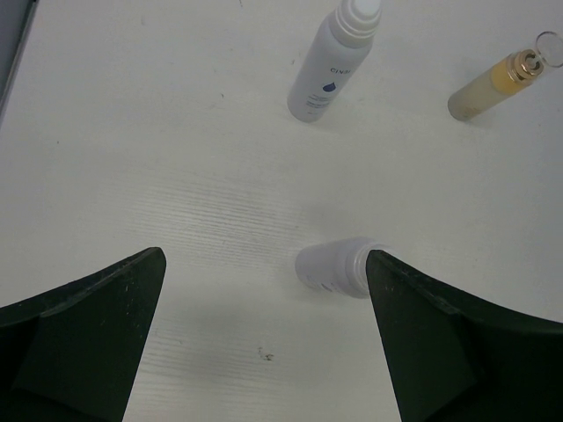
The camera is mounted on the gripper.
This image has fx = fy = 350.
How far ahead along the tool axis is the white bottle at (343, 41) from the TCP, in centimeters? approximately 17.0 centimeters
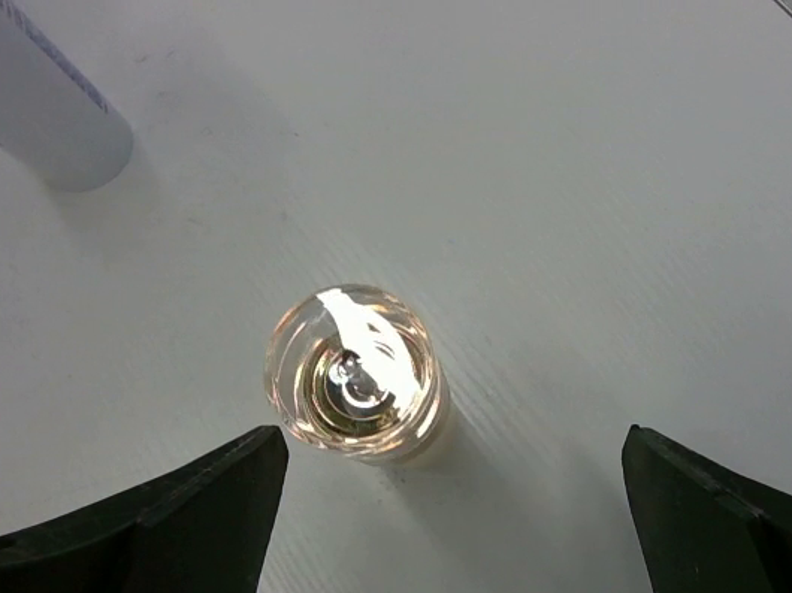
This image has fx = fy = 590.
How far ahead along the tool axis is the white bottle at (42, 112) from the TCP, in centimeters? approximately 12.4 centimeters
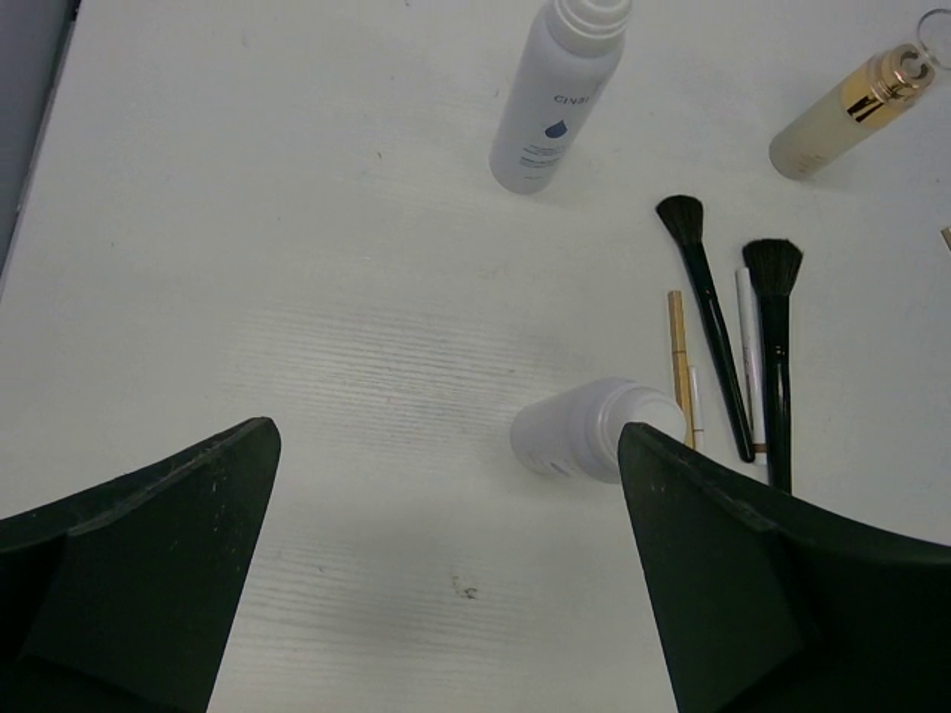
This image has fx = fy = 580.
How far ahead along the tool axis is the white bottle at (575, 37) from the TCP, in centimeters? approximately 17.2 centimeters
